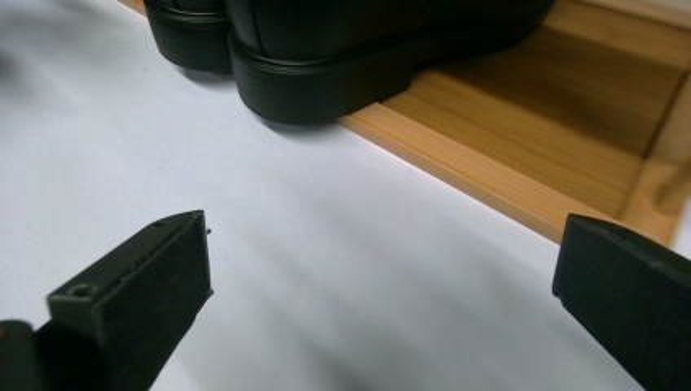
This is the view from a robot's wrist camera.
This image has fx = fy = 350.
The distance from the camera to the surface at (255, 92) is 184 millimetres.
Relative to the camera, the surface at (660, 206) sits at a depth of 155 millimetres.
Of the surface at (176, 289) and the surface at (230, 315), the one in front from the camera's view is the surface at (176, 289).
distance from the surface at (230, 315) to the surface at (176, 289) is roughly 82 millimetres
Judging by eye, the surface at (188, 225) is 77 millimetres from the camera.
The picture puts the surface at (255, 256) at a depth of 162 millimetres.
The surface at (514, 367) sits 131 millimetres from the camera.
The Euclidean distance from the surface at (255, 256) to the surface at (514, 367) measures 115 millimetres.
